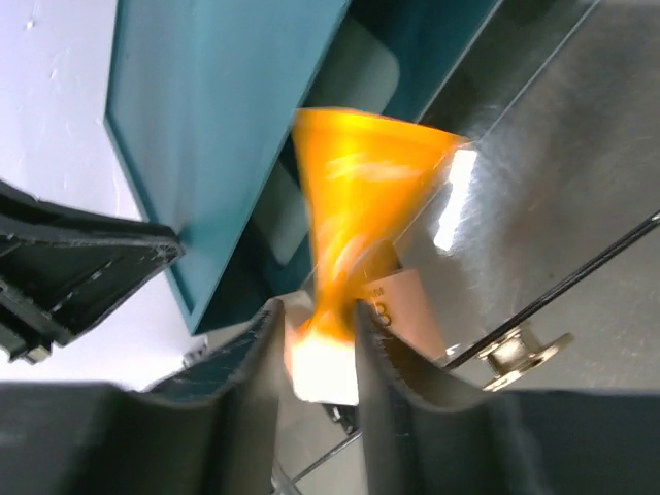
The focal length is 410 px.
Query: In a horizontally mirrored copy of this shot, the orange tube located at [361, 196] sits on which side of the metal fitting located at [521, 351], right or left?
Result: Right
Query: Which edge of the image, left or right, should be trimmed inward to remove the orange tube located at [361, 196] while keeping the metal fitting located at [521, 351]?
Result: Left
